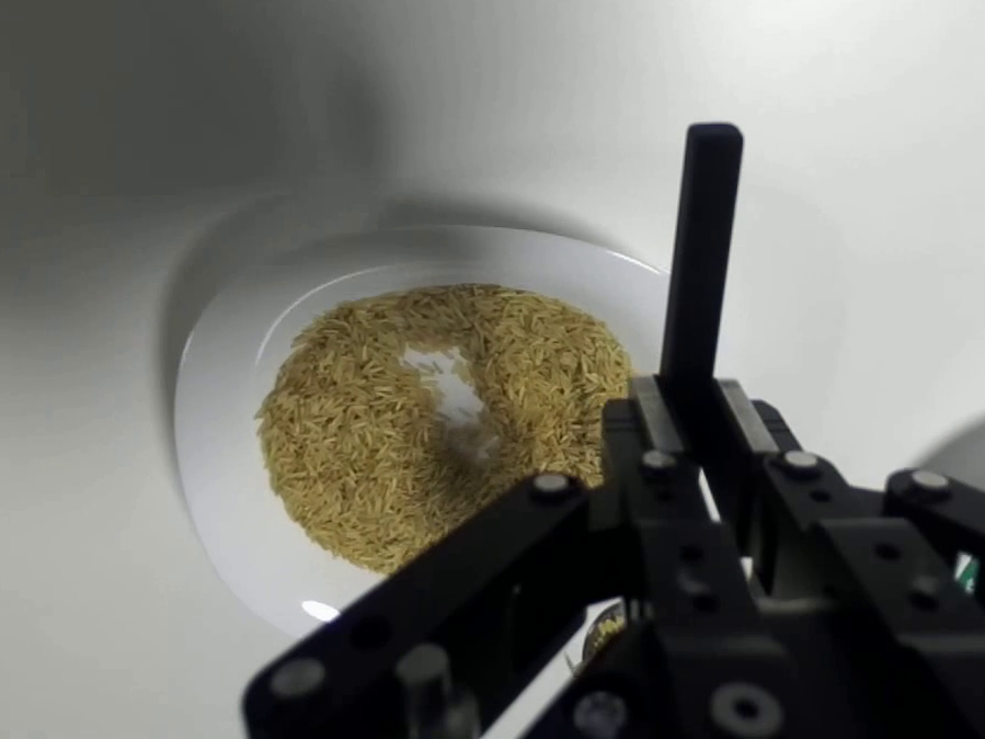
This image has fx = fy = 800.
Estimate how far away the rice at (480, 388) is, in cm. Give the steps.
Real span ≈ 15.4 cm
Edge pixels: (269, 480), (612, 332)
Span in pixels = sqrt((612 - 269)^2 + (480 - 332)^2) = 374 px
Distance from the camera = focal length * real span / span in pixels = 800 * 15.4 / 374 = 32.9 cm
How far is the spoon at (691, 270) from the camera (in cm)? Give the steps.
Real span ≈ 1.1 cm
Edge pixels: (672, 269), (725, 274)
Span in pixels = sqrt((725 - 672)^2 + (274 - 269)^2) = 53 px
Distance from the camera = focal length * real span / span in pixels = 800 * 1.1 / 53 = 16.6 cm
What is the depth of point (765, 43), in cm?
28.1
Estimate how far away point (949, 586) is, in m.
0.09
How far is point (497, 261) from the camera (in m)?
0.29
